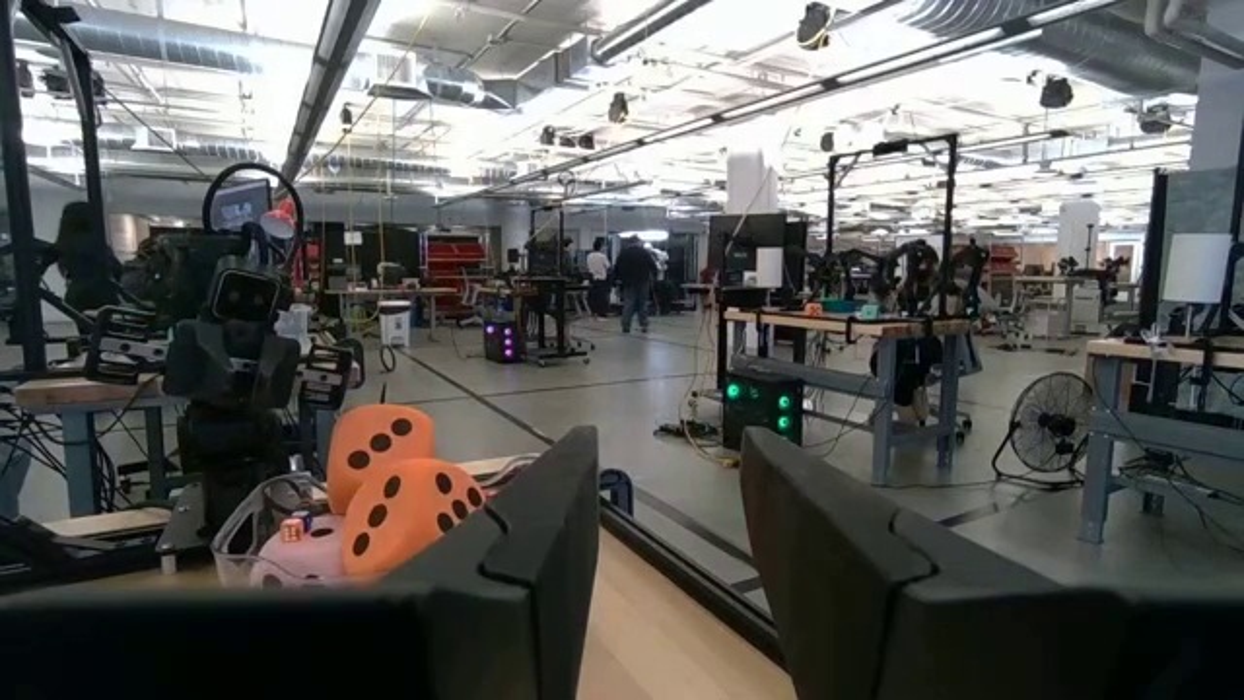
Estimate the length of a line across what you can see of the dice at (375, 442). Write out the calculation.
Actual size ≈ 8.2 cm
Edge pixels: (329, 473), (421, 413)
Size in the image = √((421 - 329)² + (473 - 413)²) = 110 px
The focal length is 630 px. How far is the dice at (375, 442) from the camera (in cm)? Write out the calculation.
Distance = focal length × actual size / size in the image = 630 × 8.2 / 110 = 47.0 cm
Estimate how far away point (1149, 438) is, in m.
2.448
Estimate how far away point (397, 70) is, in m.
5.047
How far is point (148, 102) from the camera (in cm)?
481.6
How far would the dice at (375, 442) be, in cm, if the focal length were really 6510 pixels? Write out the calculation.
Distance = focal length × actual size / size in the image = 6510 × 8.2 / 110 = 485.3 cm
